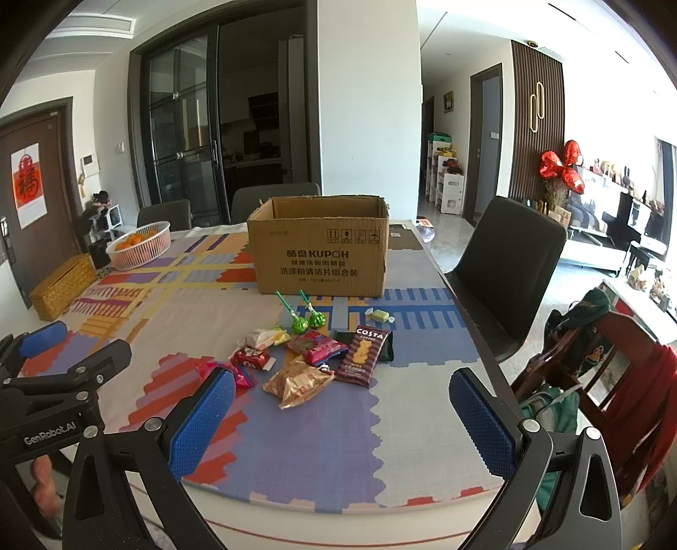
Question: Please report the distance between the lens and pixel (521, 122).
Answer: Around 1.633 metres.

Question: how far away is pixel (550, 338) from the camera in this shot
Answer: The depth is 0.434 metres.

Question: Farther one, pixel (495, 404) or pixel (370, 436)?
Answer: Pixel (370, 436) is the more distant one.

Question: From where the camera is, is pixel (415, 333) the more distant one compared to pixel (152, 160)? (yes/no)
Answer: No.

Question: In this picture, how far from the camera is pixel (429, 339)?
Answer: Close to 0.373 metres.

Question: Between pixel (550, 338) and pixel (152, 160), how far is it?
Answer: Estimated: 2.513 metres.

